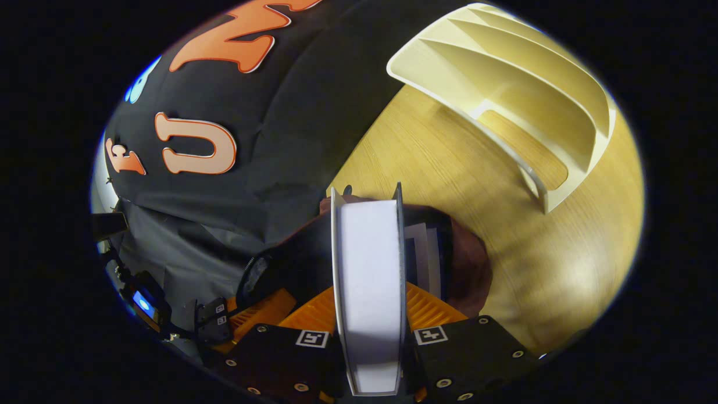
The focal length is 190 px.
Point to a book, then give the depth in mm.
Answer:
(368, 292), 94 mm

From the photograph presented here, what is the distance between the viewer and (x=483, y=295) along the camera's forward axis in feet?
0.582

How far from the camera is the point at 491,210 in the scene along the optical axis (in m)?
0.221

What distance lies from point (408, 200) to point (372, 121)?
314mm

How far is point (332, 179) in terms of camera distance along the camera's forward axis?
0.698 metres

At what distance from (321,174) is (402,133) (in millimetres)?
335

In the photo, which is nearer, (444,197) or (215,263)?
(444,197)

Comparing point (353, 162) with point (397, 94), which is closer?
point (397, 94)

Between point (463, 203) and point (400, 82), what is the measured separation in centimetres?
41.0

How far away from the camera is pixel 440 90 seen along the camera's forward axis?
20.2 cm

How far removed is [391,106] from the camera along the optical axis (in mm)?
468

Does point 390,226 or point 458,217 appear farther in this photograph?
point 458,217

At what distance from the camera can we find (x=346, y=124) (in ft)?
1.603

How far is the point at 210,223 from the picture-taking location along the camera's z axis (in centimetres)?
61.2

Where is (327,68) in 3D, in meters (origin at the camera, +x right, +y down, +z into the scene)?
(-0.073, -0.338, 0.310)

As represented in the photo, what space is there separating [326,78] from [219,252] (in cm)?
77.9

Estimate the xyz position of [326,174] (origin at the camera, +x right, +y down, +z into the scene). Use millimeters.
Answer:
(-116, -112, 652)

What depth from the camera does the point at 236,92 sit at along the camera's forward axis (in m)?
0.280
